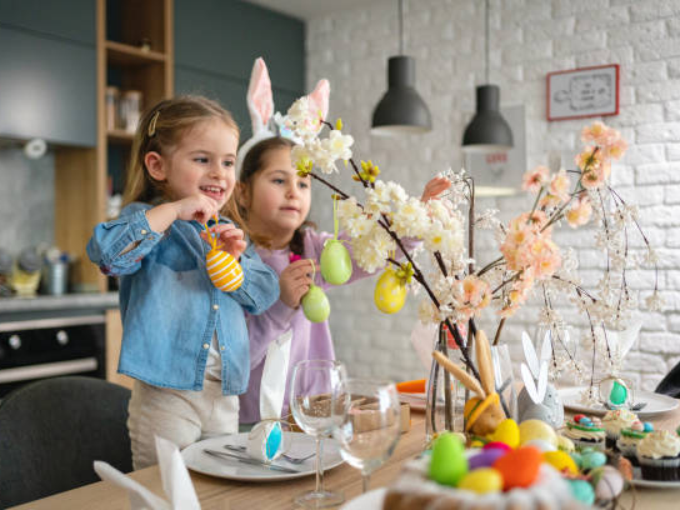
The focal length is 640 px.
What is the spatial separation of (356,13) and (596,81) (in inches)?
64.4

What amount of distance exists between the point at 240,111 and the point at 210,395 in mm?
2798

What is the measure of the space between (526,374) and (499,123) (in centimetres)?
198

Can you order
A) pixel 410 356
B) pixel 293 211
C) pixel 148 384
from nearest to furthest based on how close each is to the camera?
pixel 148 384
pixel 293 211
pixel 410 356

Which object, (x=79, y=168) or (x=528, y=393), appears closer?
(x=528, y=393)

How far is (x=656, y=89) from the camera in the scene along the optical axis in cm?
303

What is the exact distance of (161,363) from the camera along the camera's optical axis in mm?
1274

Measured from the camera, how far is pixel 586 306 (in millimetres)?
960

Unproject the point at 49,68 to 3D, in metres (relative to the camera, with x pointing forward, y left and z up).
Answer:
(3.02, 1.37, 0.88)

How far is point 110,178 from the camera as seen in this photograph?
346 cm

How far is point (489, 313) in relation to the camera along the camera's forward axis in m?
3.50

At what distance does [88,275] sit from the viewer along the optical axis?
3.25 m

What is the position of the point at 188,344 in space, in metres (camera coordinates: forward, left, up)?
(1.31, 0.31, -0.18)

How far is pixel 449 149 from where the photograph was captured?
12.2ft

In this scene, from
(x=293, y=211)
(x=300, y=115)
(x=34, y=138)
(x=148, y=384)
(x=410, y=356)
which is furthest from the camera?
(x=410, y=356)

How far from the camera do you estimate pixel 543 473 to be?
0.50 metres

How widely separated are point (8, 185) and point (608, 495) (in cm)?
342

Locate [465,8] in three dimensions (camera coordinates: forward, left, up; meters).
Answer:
(3.64, -0.72, 1.41)

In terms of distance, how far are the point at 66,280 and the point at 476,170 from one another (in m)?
2.28

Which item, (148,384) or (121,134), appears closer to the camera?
(148,384)

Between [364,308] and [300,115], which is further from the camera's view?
[364,308]

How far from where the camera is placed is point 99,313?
3065 millimetres

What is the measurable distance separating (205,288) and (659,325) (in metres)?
2.47
